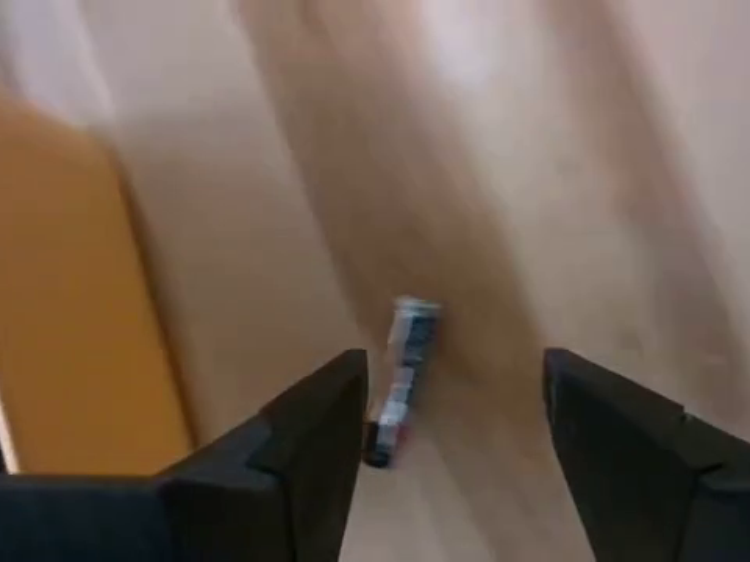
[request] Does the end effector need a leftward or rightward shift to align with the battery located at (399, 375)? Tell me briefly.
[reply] Aligning the TCP with the battery located at (399, 375) requires a shift to the left.
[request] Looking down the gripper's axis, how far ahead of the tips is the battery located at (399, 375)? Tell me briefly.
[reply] The along-axis distance from the fingertips to the battery located at (399, 375) works out to 18mm.
